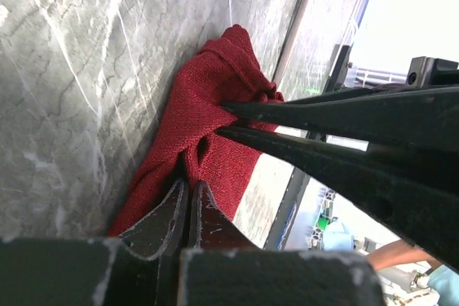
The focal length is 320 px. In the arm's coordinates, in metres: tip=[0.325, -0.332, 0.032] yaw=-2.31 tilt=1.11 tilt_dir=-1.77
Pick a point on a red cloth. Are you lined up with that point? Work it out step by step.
Red cloth: pixel (222, 73)
Spot straight below the gripper: (162, 177)
Gap right in the image: about 0.021 m
Gap up in the image: about 0.050 m
Image right, in the arm's axes = (cos(yaw), sin(yaw)) = (cos(-2.31), sin(-2.31)) = (-0.674, -0.739)
Image up, in the arm's axes = (-sin(yaw), cos(yaw)) = (0.739, -0.674)
Move = gap right * image right + gap up * image up = 0.021 * (-0.674, -0.739) + 0.050 * (0.739, -0.674) = (0.023, -0.049) m
Goal = tip + move = (0.325, -0.332) + (0.023, -0.049) = (0.348, -0.381) m
Length of the move = sqrt(0.023^2 + (-0.049)^2) = 0.054 m
Lined up (within 0.02 m)? 0.054 >= 0.02, so no
